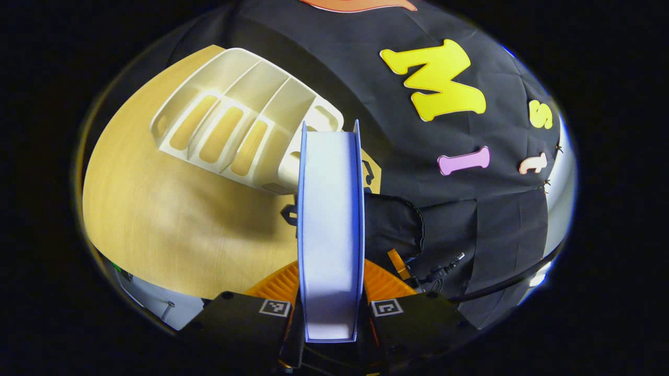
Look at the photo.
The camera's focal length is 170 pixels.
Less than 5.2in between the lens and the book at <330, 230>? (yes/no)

Yes.

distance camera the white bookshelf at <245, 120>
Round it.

Looks like 35cm.

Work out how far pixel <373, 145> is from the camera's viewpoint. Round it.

Maybe 71cm.

